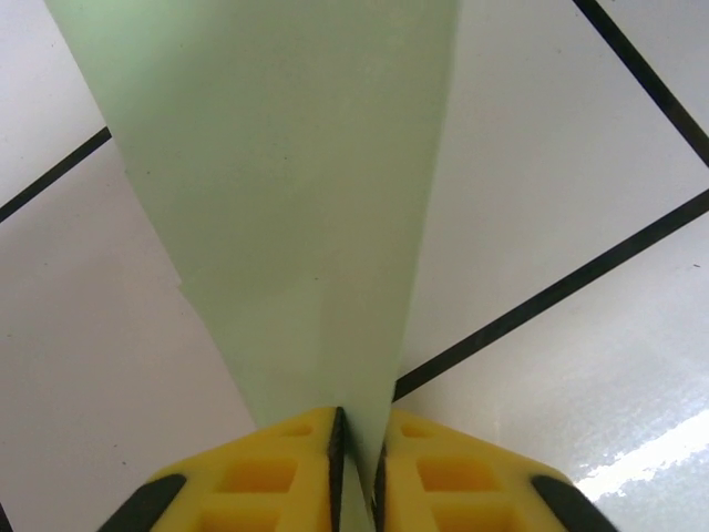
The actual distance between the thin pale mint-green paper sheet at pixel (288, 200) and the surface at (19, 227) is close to 8.2 cm.
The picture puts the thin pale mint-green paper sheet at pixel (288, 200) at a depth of 11.0 cm.
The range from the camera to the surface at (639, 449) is 9.3 cm.
